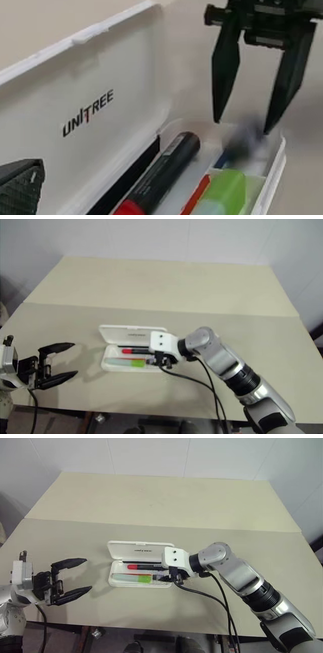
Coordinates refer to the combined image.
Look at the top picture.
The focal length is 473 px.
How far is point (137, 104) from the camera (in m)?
0.313
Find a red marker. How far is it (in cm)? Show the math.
Pixel: (148, 196)
Endpoints: (133, 187), (158, 206)
Span in pixels = √((158 − 133)² + (206 − 187)²) = 31 px
Real span ≈ 1.8 cm
Distance from the camera = focal length × real span / span in pixels = 473 × 1.8 / 31 = 27.5 cm
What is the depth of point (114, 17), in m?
0.258
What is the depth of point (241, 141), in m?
0.334
